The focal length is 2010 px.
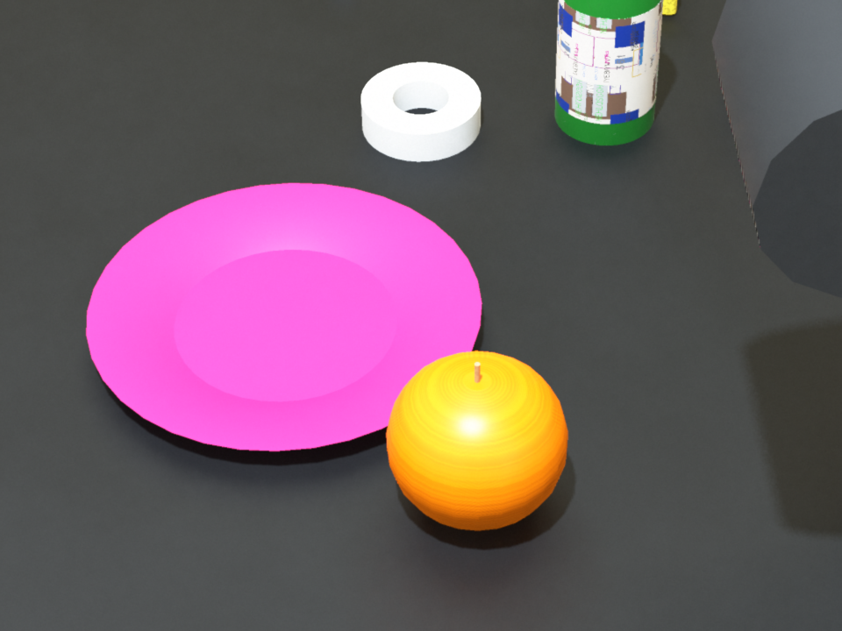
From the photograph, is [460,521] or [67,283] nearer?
[460,521]

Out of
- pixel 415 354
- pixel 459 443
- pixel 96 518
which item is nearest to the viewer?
pixel 459 443

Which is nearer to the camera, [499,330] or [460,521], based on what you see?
[460,521]

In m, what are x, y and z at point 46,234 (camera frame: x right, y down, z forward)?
(-0.199, -0.043, 1.069)

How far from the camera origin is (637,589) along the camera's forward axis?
0.884 m

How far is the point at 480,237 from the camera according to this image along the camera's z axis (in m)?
1.061

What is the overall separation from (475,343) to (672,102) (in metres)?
0.229

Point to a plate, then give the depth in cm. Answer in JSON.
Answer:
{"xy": [280, 315], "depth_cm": 101.3}

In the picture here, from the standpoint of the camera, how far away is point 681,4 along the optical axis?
1.217 metres

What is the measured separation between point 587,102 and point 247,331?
23.7 cm

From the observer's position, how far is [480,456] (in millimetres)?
861

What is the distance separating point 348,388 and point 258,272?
3.92 inches

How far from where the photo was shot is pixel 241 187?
1.095 metres

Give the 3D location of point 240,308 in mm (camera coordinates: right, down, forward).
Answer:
(-91, -4, 1018)

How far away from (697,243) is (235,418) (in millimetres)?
269

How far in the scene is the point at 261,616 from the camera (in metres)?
0.877

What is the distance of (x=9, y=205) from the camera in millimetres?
1087

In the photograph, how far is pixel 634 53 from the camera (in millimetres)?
1078
